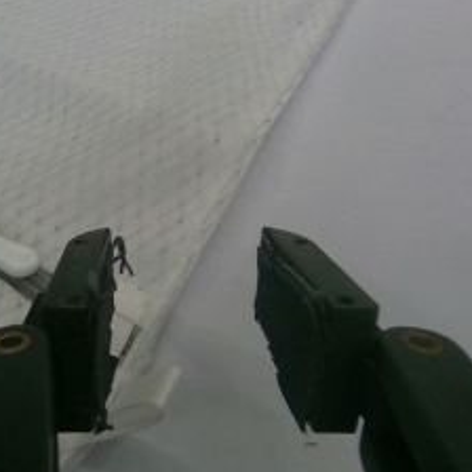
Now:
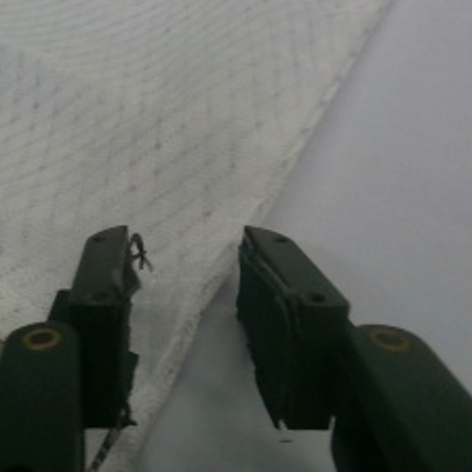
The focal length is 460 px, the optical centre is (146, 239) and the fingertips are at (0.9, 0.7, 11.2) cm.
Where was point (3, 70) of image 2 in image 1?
[38, 86]
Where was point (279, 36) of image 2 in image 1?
[246, 57]
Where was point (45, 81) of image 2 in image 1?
[72, 92]
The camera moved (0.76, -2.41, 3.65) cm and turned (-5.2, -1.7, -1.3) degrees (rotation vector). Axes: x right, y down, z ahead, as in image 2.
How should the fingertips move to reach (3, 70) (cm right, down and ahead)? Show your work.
In image 1: (38, 86)
Lens distortion: small
With the camera's turn undone = (38, 86) rotated by (5.2, 1.7, 1.3) degrees = (53, 37)
Disparity in x = 53 - 3 = 50 px
Pixels from centre = 53 - 146 = -93 px
Depth = (focal length × move right - pixels from centre × move ahead) / disparity = (460 × 0.76 - (-93) × 3.65) / 50 = (349.6 - (-339.45)) / 50 = 689.05 / 50 = 13.8 cm
Right of the camera = (x - centre x) × depth / focal length = (3 - 146) × 13.8 / 460 = -4.3 cm
Down from the camera = (y - centre y) × depth / focal length = (70 - 239) × 13.8 / 460 = -5.1 cm
Offset = (right, down, depth) - fingertips = (-4.3, -5.1, 13.8) - (0.9, 0.7, 11.2) = (-5.2, -5.8, 2.6) cm
Between the fingers? no
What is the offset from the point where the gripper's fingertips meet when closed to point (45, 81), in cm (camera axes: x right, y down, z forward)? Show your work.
In image 1: (72, 92)
Lens distortion: small
With the camera's turn undone = (72, 92) rotated by (5.2, 1.7, 1.3) degrees = (88, 44)
Disparity in x = 88 - 45 = 43 px
Pixels from centre = 88 - 146 = -58 px
Depth = (focal length × move right - pixels from centre × move ahead) / disparity = (460 × 0.76 - (-58) × 3.65) / 43 = (349.6 - (-211.7)) / 43 = 561.3 / 43 = 13.1 cm
Right of the camera = (x - centre x) × depth / focal length = (45 - 146) × 13.1 / 460 = -2.9 cm
Down from the camera = (y - centre y) × depth / focal length = (81 - 239) × 13.1 / 460 = -4.5 cm
Offset = (right, down, depth) - fingertips = (-2.9, -4.5, 13.1) - (0.9, 0.7, 11.2) = (-3.8, -5.2, 1.9) cm
Between the fingers? no
